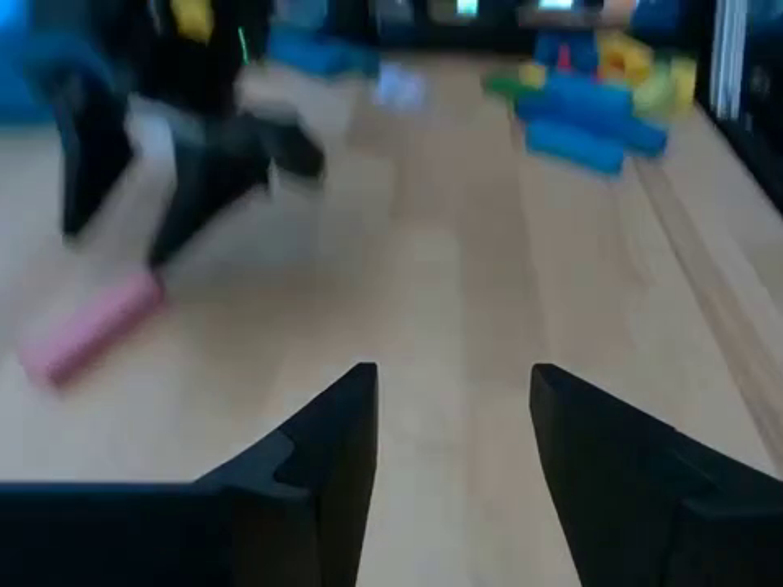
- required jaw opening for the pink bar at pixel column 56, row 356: 0.9 inches
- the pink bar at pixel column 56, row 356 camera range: 10.0 inches
